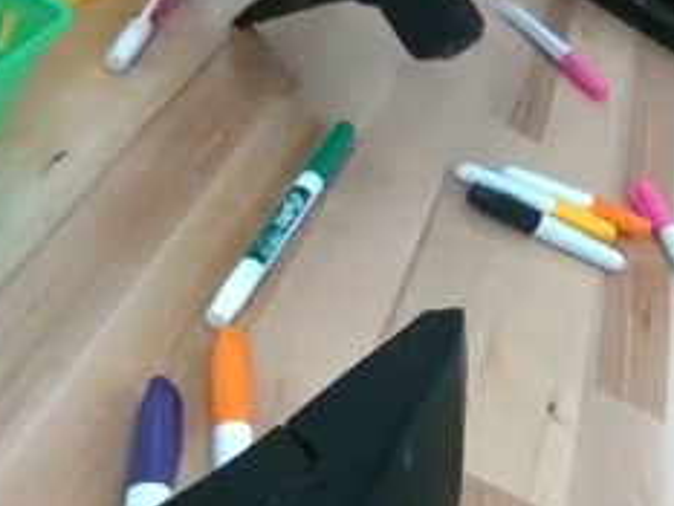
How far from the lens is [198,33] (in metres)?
0.46

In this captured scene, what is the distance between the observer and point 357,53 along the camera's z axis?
49.8 cm

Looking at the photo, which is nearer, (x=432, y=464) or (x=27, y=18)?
(x=432, y=464)

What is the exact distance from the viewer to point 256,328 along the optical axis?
35.5 cm

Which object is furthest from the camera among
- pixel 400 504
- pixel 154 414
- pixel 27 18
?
pixel 27 18

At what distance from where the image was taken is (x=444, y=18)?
415 mm

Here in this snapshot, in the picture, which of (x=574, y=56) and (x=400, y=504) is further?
(x=574, y=56)

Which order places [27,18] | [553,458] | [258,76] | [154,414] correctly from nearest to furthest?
1. [154,414]
2. [27,18]
3. [553,458]
4. [258,76]

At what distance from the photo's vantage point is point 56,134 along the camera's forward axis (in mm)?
380

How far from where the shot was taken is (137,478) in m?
0.29

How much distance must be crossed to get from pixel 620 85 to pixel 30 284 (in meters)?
0.41

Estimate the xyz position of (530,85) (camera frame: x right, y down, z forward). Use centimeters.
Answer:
(11.7, -10.1, 55.1)

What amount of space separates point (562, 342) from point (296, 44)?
0.20 metres

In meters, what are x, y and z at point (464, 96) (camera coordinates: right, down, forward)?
(0.071, -0.087, 0.512)

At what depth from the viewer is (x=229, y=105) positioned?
431 mm

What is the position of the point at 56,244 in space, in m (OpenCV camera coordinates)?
(-0.094, -0.004, 0.347)

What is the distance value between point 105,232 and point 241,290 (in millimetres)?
53

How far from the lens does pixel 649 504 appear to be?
36.9cm

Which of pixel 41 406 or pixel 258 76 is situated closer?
pixel 41 406

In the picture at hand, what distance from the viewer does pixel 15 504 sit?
0.28 m

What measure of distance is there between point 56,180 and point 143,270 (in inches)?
1.90

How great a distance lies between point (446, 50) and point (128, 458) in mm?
223

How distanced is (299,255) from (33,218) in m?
0.10
